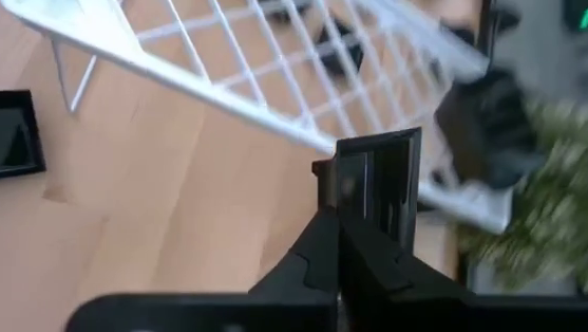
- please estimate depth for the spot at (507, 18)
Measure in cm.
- I'd estimate 58.4 centimeters.
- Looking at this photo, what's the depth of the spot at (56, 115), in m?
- 0.268 meters.
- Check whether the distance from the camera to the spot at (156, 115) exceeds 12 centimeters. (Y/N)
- Y
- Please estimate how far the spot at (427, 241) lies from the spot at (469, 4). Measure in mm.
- About 419 millimeters, straight-line.
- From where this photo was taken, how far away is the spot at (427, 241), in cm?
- The spot at (427, 241) sits about 45.1 centimeters away.
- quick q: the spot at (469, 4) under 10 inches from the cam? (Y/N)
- N
